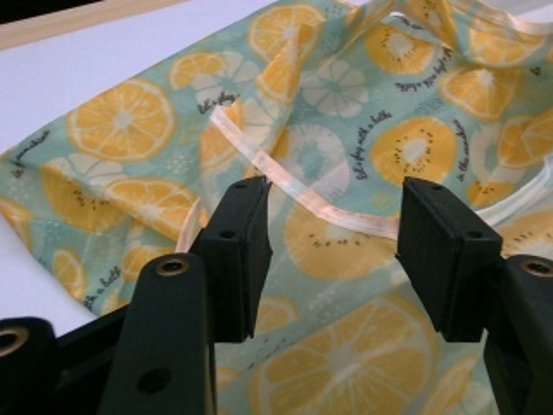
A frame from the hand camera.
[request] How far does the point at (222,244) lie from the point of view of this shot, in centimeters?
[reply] Close to 7.8 cm.
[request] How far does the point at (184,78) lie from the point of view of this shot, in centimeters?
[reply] Close to 21.6 cm.
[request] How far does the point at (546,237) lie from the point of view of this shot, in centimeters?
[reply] Close to 11.0 cm.
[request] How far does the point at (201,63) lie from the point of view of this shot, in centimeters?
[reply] Close to 22.0 cm.
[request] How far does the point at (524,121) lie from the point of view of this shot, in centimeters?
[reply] Close to 20.6 cm.
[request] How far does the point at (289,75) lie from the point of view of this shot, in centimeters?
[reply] Close to 19.6 cm.
